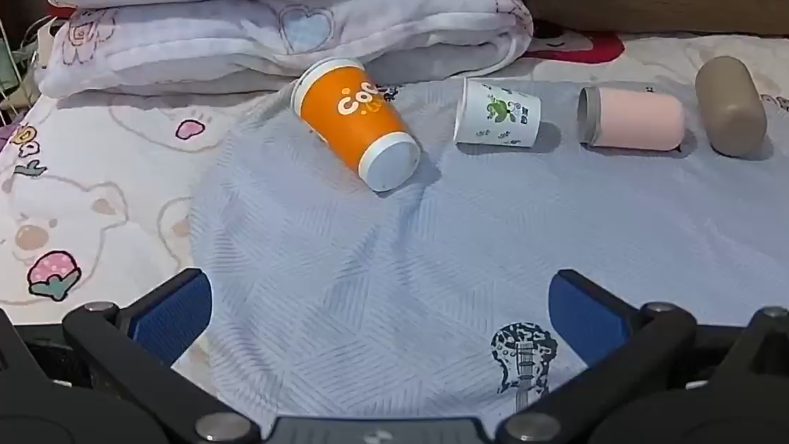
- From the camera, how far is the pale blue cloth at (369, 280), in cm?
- 42.3 centimeters
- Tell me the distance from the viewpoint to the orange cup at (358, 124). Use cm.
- 49.4 centimeters
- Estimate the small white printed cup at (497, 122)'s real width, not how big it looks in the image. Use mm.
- 56 millimeters
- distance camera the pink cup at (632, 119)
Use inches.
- 19.3 inches
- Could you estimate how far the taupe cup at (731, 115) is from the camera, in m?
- 0.471 meters
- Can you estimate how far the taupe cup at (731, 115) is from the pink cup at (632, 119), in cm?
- 12.2 centimeters
